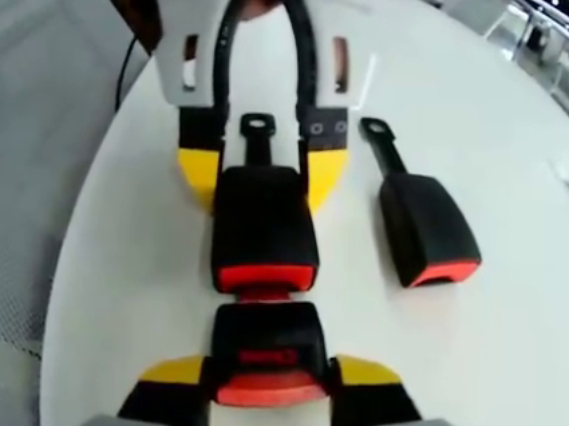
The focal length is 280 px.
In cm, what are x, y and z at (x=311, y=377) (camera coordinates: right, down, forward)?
(1.2, 6.5, 9.9)

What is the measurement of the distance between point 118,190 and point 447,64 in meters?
0.544

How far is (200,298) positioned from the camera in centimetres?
13.7

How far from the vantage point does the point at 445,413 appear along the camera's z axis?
0.109 m

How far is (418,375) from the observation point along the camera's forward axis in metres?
0.122

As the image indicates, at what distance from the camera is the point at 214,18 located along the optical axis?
0.094m

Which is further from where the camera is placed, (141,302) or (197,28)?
(141,302)

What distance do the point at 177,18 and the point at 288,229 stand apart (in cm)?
10.8

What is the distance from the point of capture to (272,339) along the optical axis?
107 millimetres

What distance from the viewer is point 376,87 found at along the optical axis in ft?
0.944

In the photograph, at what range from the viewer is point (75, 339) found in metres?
0.111

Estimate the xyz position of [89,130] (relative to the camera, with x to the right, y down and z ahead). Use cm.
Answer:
(-18.7, -8.5, 22.0)

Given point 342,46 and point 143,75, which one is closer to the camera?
point 342,46

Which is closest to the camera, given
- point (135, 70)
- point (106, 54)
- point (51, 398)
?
point (51, 398)

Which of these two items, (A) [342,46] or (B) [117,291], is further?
(B) [117,291]

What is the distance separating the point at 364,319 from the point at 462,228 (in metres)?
0.079

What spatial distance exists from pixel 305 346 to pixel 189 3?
0.149 metres

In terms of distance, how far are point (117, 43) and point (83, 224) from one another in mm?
247

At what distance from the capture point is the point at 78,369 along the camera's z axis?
102 millimetres

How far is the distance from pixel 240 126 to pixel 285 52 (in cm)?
17.4

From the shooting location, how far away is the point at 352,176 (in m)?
0.198

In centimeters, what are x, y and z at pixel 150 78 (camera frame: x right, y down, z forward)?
(-14.4, -15.3, 26.3)

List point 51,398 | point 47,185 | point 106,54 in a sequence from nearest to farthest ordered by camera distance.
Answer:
point 51,398, point 47,185, point 106,54
